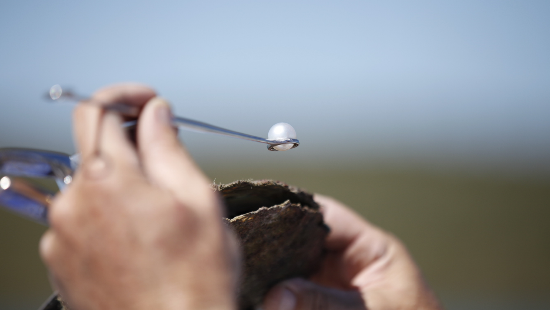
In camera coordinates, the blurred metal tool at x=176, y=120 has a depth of 26.9 cm.
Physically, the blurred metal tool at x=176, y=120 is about 14.5 cm in length.
